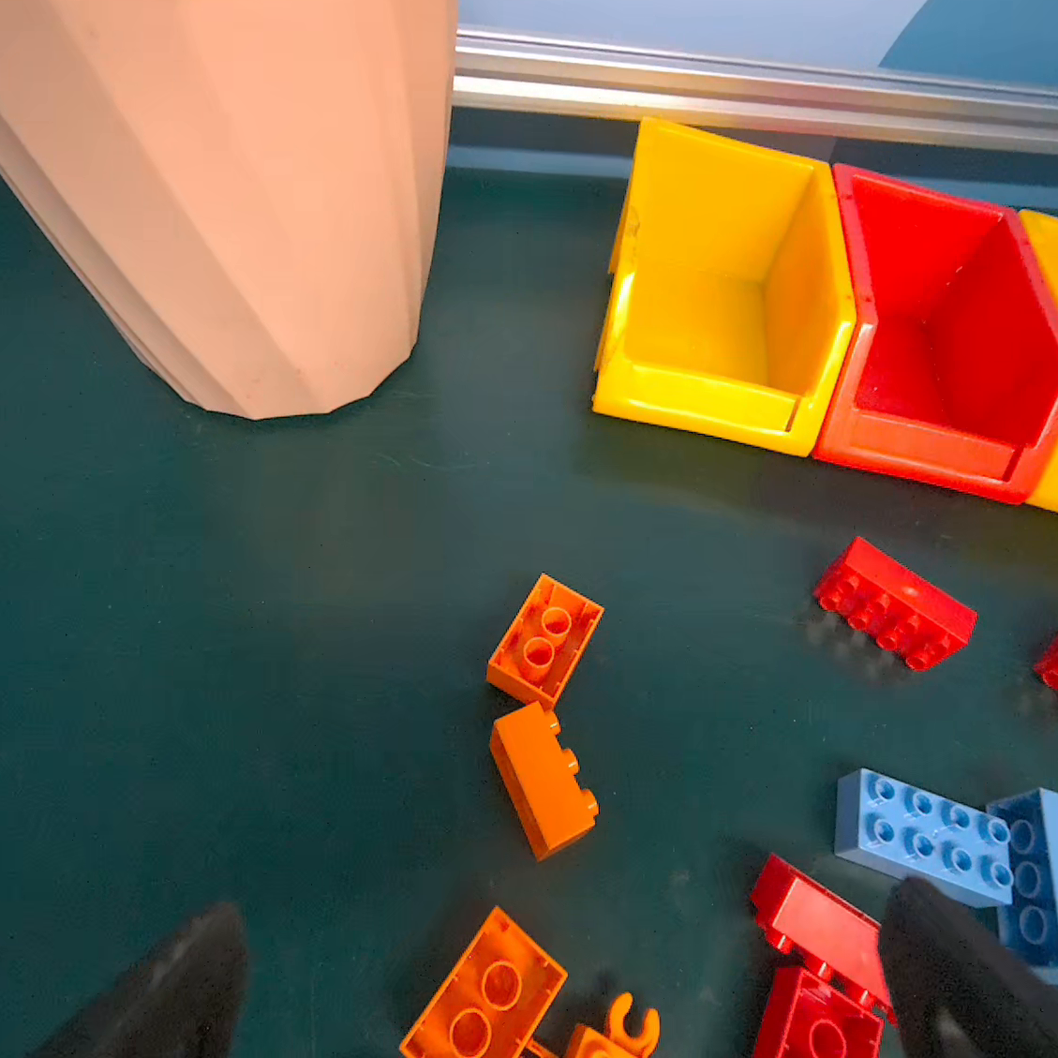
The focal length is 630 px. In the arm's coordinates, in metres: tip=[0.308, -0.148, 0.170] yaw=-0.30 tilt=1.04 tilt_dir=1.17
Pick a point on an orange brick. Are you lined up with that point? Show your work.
Orange brick: at (554, 805)
Going straight down, the gripper lands at: (472, 962)
Gap right in the picture ≈ 0.026 m
Gap up in the picture ≈ 0.045 m
Picture right, in the arm's axes = (cos(yaw), sin(yaw)) = (cos(-0.30), sin(-0.30)) = (0.955, -0.296)
Picture up, in the arm's axes = (-sin(yaw), cos(yaw)) = (0.296, 0.955)
Move = gap right × picture right + gap up × picture up = 0.026 × (0.955, -0.296) + 0.045 × (0.296, 0.955) = (0.038, 0.035) m
New position = tip + move = (0.308, -0.148) + (0.038, 0.035) = (0.346, -0.113) m
Length of the move = √(0.038² + 0.035²) = 0.052 m
Lined up (within 0.02 m)? 0.052 ≥ 0.02, so no
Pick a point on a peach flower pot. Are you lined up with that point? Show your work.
Peach flower pot: at (210, 126)
Going straight down, the gripper lands at: (472, 962)
Gap right in the picture ≈ -0.102 m
Gap up in the picture ≈ 0.203 m
Picture right, in the arm's axes = (cos(yaw), sin(yaw)) = (cos(-0.30), sin(-0.30)) = (0.955, -0.296)
Picture up, in the arm's axes = (-sin(yaw), cos(yaw)) = (0.296, 0.955)
Move = gap right × picture right + gap up × picture up = -0.102 × (0.955, -0.296) + 0.203 × (0.296, 0.955) = (-0.037, 0.224) m
New position = tip + move = (0.308, -0.148) + (-0.037, 0.224) = (0.271, 0.076) m
Length of the move = √((-0.037)² + 0.224²) = 0.227 m
Lined up (within 0.02 m)? 0.227 ≥ 0.02, so no
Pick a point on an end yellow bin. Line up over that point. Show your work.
End yellow bin: at (728, 329)
Going straight down, the gripper lands at: (472, 962)
Gap right in the picture ≈ 0.148 m
Gap up in the picture ≈ 0.327 m
Picture right, in the arm's axes = (cos(yaw), sin(yaw)) = (cos(-0.30), sin(-0.30)) = (0.955, -0.296)
Picture up, in the arm's axes = (-sin(yaw), cos(yaw)) = (0.296, 0.955)
Move = gap right × picture right + gap up × picture up = 0.148 × (0.955, -0.296) + 0.327 × (0.296, 0.955) = (0.238, 0.268) m
New position = tip + move = (0.308, -0.148) + (0.238, 0.268) = (0.546, 0.120) m
Length of the move = √(0.238² + 0.268²) = 0.358 m
Already lined up (within 0.02 m)? 0.358 ≥ 0.02, so no
